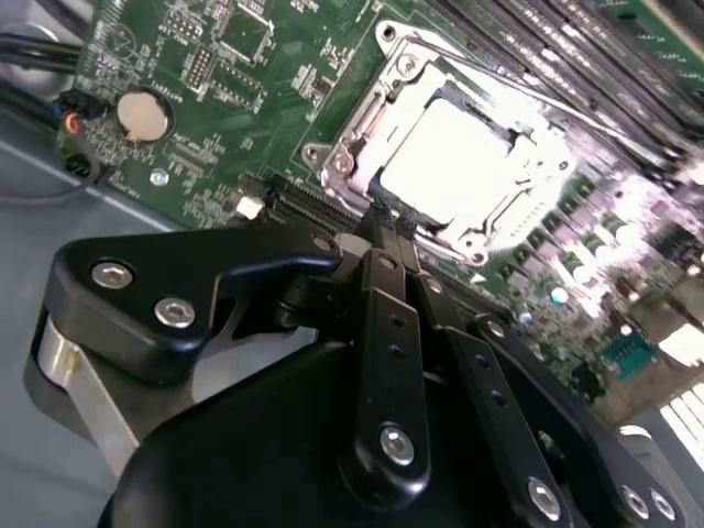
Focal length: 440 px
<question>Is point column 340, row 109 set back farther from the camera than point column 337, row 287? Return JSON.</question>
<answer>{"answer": true}</answer>
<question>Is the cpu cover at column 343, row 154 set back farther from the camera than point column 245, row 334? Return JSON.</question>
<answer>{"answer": true}</answer>
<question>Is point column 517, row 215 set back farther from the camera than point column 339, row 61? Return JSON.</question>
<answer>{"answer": true}</answer>
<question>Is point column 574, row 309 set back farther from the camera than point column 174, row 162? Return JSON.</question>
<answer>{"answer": true}</answer>
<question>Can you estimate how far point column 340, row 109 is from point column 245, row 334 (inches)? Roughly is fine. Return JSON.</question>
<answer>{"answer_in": 4}</answer>
